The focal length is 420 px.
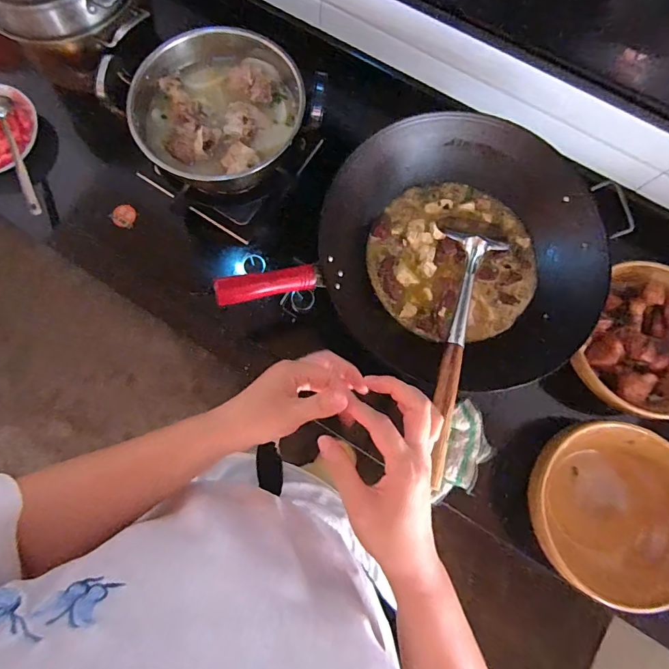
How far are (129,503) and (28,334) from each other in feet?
4.540

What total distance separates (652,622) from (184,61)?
1.617 m

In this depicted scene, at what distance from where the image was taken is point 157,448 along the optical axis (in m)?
0.359

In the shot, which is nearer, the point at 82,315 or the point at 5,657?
the point at 5,657

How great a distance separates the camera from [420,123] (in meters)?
0.575

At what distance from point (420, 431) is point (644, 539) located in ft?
1.635

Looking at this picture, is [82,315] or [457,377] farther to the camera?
[82,315]

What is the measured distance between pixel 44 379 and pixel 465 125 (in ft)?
4.848

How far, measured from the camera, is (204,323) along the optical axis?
78.1 cm

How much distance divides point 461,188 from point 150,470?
555mm

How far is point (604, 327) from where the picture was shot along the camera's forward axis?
0.685 metres

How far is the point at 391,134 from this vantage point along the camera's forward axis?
572mm

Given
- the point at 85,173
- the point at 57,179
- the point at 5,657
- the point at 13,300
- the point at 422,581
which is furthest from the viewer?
the point at 13,300

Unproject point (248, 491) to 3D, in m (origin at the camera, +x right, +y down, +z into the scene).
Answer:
(-0.086, 0.153, 0.423)

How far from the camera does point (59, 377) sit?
1383 millimetres

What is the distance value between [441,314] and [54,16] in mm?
730

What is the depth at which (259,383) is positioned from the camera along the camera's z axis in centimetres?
38.9

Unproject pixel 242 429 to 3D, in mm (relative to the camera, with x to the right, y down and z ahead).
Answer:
(-85, 83, 382)

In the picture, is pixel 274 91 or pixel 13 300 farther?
pixel 13 300

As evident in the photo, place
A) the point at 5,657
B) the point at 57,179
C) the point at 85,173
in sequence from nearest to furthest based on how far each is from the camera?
1. the point at 5,657
2. the point at 57,179
3. the point at 85,173

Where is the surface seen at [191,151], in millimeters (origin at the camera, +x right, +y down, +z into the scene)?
(-241, -309, 668)

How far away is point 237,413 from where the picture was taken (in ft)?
1.253

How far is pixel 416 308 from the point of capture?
1.964 ft
